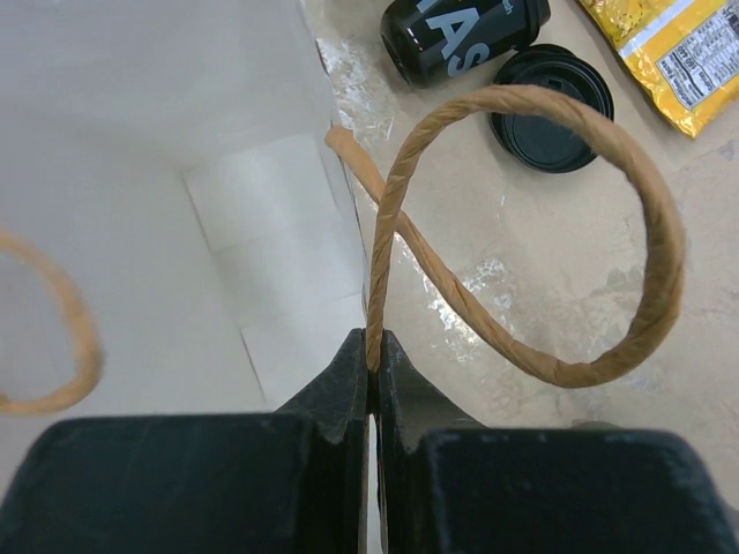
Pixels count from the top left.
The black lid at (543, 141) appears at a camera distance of 37 centimeters.
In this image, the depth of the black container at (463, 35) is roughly 31 centimeters.
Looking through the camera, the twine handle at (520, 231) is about 40 centimeters away.
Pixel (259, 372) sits 39 centimeters from the camera.
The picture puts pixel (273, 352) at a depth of 39 centimeters.
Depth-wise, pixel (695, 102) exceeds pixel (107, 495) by 34 centimeters.
